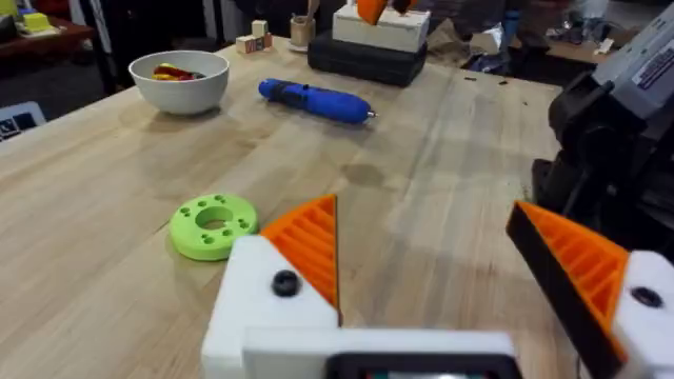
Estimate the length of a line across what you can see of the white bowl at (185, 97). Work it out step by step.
Physical span ≈ 13.1 cm
Opposite edges: (135, 82), (226, 82)
Span in the image = 226 − 135 = 91 px
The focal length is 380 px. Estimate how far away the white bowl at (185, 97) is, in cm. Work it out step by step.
Depth = focal length × physical span / span in the image = 380 × 13.1 / 91 = 54.7 cm
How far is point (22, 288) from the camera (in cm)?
33.8
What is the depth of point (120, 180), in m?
0.475
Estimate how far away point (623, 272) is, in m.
0.162
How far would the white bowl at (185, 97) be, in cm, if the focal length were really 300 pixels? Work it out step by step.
Depth = focal length × physical span / span in the image = 300 × 13.1 / 91 = 43.2 cm
